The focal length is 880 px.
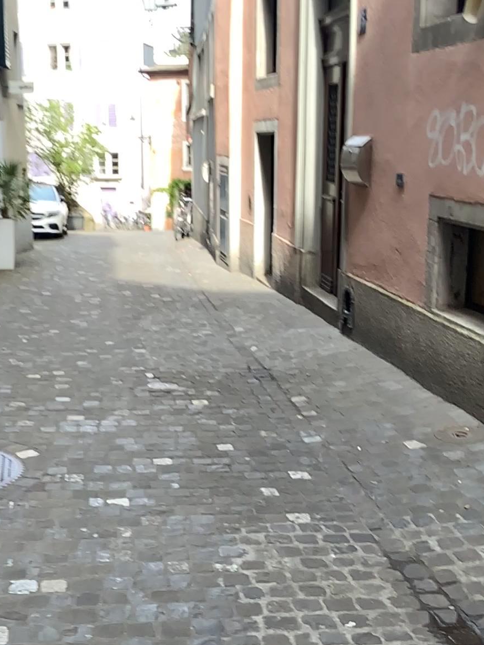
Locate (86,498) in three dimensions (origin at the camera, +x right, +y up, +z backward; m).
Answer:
(-0.64, -0.72, -3.55)

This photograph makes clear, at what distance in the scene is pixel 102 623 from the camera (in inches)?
103

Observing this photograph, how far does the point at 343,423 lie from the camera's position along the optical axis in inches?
179

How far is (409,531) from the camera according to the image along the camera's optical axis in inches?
131

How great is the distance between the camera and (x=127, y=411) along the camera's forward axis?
471 cm

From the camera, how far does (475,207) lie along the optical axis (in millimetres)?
4528

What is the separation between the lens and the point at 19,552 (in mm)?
3038

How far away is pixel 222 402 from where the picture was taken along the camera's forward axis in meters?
4.89

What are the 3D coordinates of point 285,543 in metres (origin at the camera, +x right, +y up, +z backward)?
(0.16, -0.81, -3.22)

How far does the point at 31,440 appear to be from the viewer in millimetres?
4210

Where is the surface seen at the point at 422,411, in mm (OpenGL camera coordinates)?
(945, -467, -4677)

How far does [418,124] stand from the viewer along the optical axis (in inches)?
201
